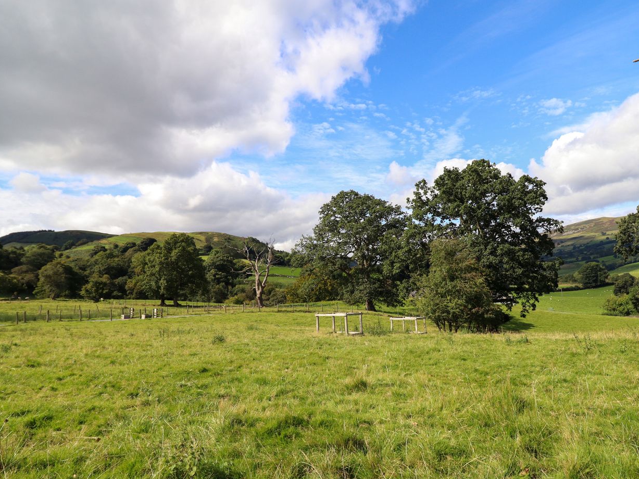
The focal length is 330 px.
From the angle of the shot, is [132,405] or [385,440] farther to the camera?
[132,405]

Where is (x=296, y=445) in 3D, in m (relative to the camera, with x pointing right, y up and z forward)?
(-0.34, -3.33, 5.28)

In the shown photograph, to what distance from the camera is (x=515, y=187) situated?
29.1m

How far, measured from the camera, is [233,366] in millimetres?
12072

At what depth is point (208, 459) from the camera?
488 cm

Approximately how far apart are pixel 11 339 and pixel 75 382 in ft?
51.0

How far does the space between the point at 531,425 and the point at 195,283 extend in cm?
6408

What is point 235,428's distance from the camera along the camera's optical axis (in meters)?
6.17

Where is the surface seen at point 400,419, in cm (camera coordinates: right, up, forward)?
(159, -349, 621)

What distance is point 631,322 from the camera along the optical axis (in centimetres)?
5152

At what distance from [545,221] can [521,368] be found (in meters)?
25.2

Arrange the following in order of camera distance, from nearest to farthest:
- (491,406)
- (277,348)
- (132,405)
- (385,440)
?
(385,440), (491,406), (132,405), (277,348)

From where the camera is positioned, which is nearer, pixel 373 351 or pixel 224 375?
pixel 224 375

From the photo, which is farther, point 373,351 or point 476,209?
point 476,209

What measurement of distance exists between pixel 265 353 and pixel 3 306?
186 ft

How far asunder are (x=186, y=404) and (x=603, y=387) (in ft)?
32.8

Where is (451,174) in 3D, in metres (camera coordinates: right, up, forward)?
(13.65, 6.53, 33.31)

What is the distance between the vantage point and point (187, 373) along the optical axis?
11.3 metres

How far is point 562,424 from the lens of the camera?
5277mm

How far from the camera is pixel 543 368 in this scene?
32.0ft

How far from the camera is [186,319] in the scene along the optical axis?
134 ft

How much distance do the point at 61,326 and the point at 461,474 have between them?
37.6 m

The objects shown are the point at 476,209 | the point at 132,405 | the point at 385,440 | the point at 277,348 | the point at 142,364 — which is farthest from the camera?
the point at 476,209
